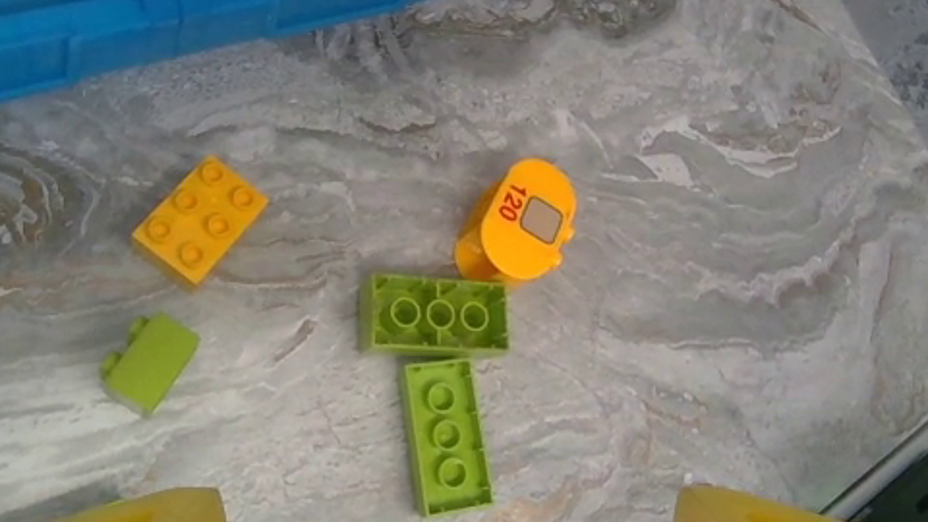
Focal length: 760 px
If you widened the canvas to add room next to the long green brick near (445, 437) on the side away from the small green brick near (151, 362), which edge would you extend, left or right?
right

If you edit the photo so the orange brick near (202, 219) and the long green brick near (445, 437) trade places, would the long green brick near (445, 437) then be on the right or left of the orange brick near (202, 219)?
left

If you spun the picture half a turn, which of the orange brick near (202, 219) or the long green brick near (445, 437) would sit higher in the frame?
the long green brick

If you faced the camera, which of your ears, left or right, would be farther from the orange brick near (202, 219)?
left

